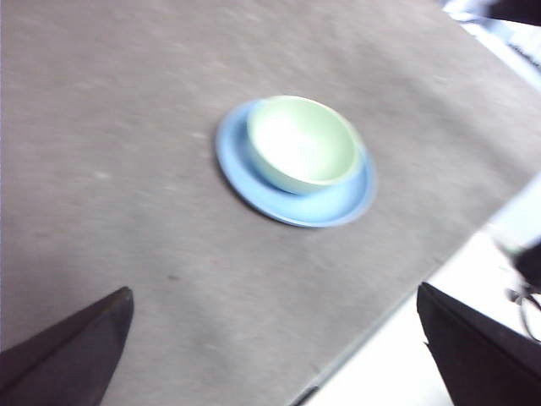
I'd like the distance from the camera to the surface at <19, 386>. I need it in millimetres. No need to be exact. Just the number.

76

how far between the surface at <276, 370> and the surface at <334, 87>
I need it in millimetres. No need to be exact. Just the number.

452

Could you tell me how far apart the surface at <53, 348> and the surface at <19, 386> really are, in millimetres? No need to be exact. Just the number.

11

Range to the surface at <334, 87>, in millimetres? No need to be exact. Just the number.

629

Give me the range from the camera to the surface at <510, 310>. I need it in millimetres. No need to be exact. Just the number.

473

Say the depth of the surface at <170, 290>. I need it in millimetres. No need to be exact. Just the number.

354

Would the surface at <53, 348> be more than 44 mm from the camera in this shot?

Yes

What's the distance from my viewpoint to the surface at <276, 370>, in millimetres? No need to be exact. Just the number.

345

